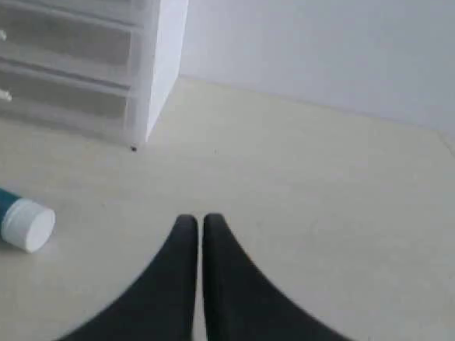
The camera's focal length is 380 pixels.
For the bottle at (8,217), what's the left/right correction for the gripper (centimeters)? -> Left 15.8 cm
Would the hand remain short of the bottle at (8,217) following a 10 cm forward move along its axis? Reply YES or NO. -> YES
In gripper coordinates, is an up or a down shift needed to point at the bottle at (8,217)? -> Down
